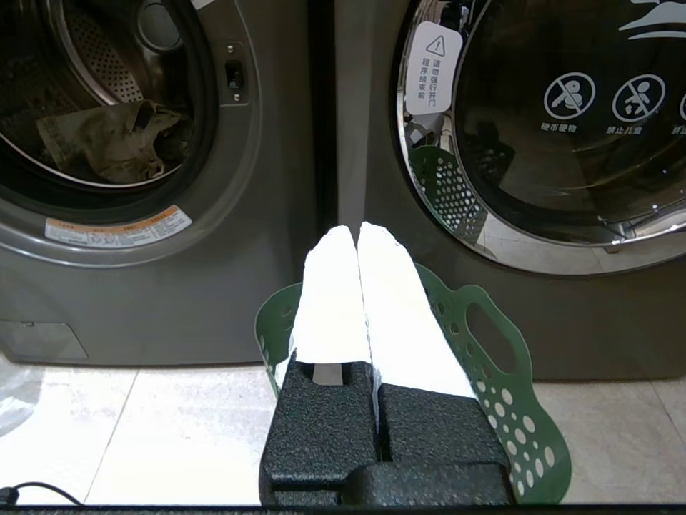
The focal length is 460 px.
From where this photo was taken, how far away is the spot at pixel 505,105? 56.1 cm.
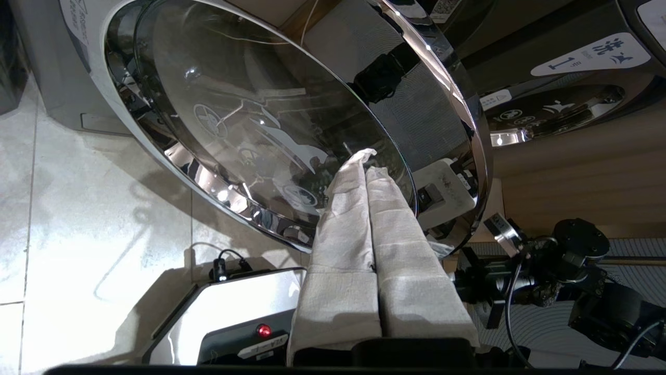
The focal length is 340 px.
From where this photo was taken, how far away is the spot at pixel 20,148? 77.2 cm.
